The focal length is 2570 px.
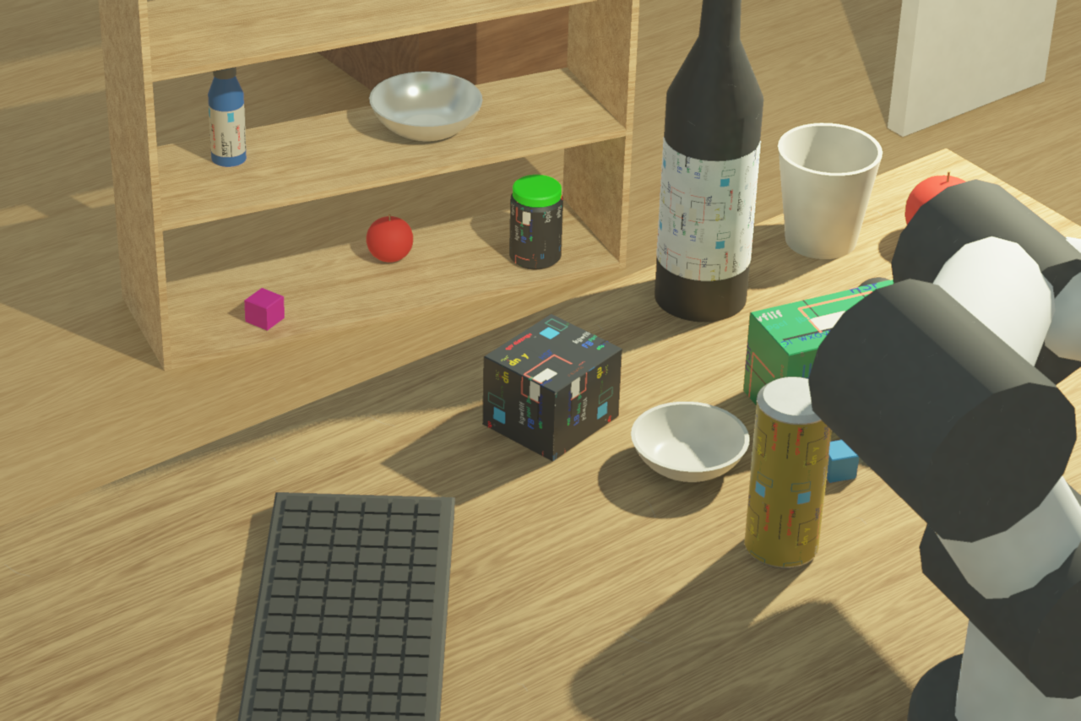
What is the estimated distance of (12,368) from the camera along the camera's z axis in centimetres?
334.8

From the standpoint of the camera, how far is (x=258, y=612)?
174.9 centimetres

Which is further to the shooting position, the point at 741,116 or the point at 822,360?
the point at 741,116

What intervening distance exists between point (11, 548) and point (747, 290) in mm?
650

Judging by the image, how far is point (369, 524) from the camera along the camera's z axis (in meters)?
1.826

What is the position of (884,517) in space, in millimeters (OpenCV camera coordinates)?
(251, 115, 1875)

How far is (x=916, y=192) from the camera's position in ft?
7.082

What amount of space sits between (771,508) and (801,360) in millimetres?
168

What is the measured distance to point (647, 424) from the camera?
1.929 m

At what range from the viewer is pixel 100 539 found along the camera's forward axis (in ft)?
6.007

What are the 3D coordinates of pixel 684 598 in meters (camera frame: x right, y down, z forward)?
(0.100, 0.166, 1.794)

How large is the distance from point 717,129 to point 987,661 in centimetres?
54.8

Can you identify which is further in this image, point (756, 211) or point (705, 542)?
point (756, 211)

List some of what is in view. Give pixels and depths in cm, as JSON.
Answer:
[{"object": "box", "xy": [551, 387], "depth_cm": 188.9}, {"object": "cup", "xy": [826, 187], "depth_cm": 211.0}]

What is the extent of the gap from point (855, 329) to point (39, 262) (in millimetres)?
2282

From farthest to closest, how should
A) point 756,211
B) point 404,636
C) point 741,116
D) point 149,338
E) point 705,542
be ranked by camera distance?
point 756,211 > point 149,338 > point 741,116 > point 705,542 > point 404,636

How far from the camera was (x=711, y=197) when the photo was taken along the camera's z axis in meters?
2.013

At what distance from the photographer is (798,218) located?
2.145 meters
